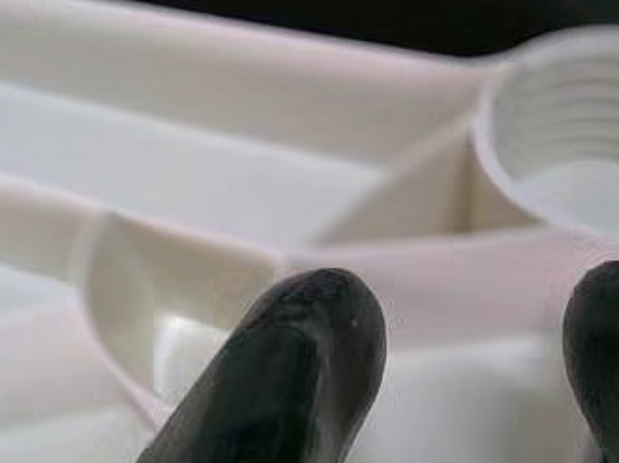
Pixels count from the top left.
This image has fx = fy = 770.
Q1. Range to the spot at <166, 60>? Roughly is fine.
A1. 0.21 metres

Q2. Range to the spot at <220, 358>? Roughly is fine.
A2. 0.08 metres

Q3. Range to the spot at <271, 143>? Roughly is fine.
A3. 0.20 metres

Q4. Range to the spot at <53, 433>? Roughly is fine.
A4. 0.15 metres

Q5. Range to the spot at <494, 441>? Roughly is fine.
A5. 0.12 metres

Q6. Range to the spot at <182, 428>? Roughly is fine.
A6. 0.07 metres

